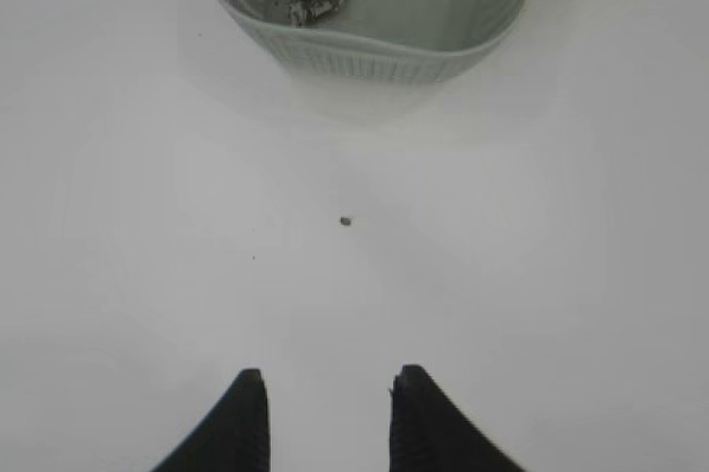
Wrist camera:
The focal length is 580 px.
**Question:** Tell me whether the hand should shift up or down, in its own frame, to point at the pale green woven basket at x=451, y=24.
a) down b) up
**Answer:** b)

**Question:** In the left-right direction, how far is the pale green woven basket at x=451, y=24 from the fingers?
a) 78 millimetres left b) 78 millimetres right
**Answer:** b)

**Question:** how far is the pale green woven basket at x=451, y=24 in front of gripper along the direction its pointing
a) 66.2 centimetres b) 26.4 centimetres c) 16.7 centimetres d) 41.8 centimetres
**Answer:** b)

